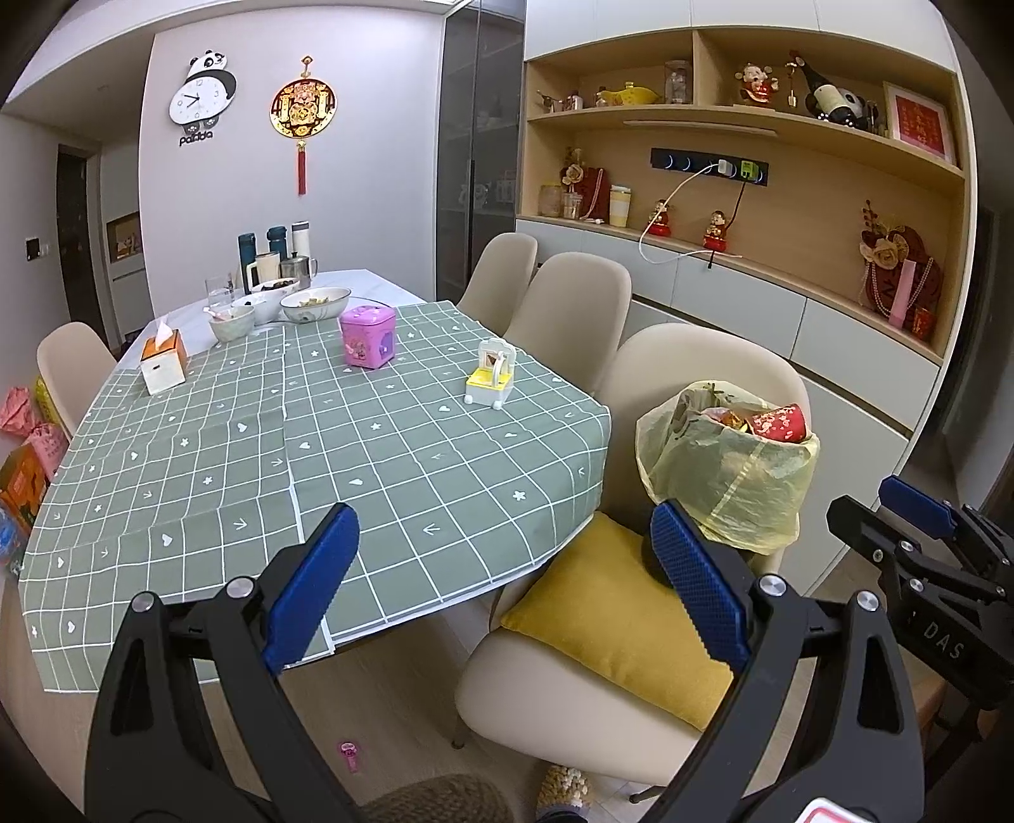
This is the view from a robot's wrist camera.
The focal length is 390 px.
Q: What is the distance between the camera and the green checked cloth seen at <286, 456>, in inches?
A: 16.7 inches
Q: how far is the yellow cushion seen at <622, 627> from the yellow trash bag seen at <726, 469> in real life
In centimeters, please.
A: 27.7 centimeters
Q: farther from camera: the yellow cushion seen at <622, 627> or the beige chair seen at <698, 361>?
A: the beige chair
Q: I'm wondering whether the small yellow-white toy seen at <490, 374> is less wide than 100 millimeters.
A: yes
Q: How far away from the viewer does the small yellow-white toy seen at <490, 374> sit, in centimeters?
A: 57.6 centimeters
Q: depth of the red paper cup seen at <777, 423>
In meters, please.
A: 0.428 meters
